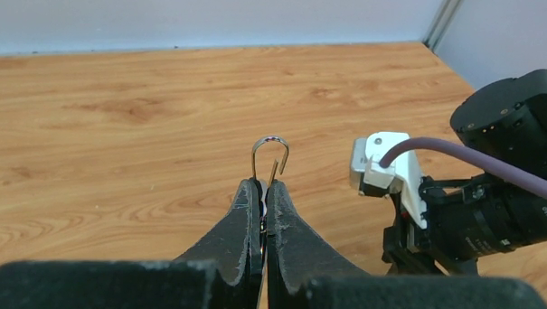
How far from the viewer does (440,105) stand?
73.7cm

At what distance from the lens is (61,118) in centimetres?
50.8

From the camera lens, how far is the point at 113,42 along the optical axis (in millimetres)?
652

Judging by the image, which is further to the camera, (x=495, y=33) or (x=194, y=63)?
(x=495, y=33)

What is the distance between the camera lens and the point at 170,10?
0.652m

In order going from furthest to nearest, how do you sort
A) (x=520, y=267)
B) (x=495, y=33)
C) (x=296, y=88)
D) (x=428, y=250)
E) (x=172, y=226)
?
(x=495, y=33) > (x=296, y=88) > (x=520, y=267) > (x=172, y=226) > (x=428, y=250)

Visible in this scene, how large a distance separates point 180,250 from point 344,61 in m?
0.519

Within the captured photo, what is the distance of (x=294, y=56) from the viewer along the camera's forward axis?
29.46 inches

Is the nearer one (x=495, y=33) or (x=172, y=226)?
(x=172, y=226)

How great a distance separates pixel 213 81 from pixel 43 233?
1.122 feet

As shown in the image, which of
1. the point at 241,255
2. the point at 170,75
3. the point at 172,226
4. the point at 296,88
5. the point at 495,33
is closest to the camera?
the point at 241,255

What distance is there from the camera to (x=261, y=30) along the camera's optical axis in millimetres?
751

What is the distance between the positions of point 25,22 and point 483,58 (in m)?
0.882

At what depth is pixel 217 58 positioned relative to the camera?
2.258 ft

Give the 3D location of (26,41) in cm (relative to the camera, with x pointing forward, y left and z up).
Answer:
(59.4, 38.6, 17.7)

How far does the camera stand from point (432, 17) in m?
0.912

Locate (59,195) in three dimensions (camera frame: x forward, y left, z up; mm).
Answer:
(428, 238, -46)

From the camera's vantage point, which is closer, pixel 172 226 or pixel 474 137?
pixel 474 137

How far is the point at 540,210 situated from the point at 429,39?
781 millimetres

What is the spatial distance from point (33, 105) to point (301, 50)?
0.478 m

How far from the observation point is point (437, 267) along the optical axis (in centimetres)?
32.6

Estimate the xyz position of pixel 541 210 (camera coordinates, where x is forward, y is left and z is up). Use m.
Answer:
(0.269, -0.183, -0.039)

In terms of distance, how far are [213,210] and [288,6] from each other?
1.498 feet
